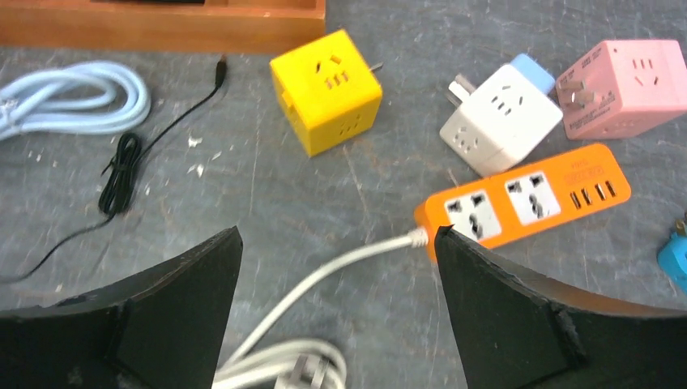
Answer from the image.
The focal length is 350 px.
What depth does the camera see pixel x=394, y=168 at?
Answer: Maybe 288 mm.
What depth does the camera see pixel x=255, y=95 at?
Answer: Maybe 296 mm.
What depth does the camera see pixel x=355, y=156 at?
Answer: Maybe 288 mm.
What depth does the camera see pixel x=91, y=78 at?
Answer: Maybe 249 mm.
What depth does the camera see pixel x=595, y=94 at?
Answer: Maybe 272 mm.
